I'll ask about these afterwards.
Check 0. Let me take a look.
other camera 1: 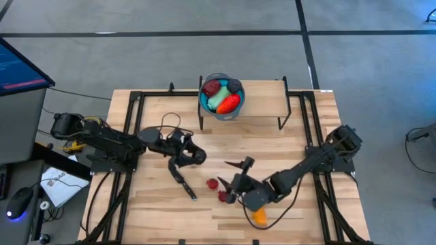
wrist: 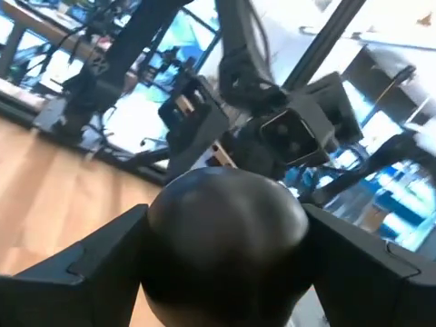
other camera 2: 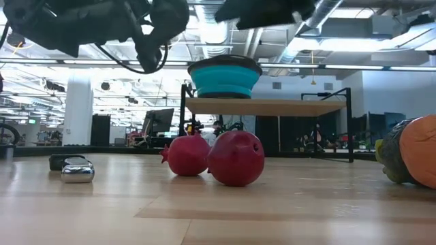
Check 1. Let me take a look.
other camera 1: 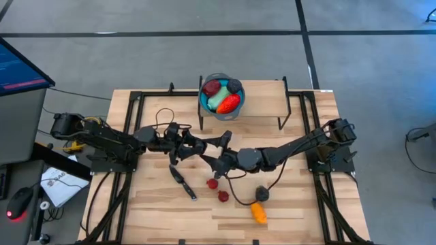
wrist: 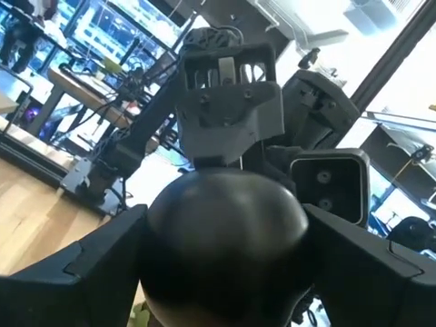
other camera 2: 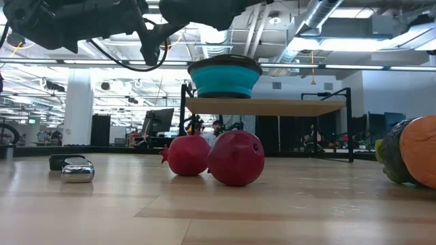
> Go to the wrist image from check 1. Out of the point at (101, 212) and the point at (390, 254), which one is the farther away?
point at (101, 212)
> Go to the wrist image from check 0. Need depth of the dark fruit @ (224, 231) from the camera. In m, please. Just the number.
0.082
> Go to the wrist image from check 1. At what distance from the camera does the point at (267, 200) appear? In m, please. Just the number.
0.089
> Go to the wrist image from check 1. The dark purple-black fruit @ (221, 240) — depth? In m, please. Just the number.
0.083
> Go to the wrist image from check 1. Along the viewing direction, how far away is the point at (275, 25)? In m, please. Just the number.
4.207
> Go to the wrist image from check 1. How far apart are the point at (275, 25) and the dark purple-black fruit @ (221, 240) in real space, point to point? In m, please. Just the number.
4.643
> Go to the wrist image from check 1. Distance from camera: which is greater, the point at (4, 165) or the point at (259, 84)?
point at (4, 165)
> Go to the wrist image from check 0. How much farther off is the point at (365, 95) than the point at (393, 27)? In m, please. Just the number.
1.162
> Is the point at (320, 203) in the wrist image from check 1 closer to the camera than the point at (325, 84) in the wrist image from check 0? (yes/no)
Yes.
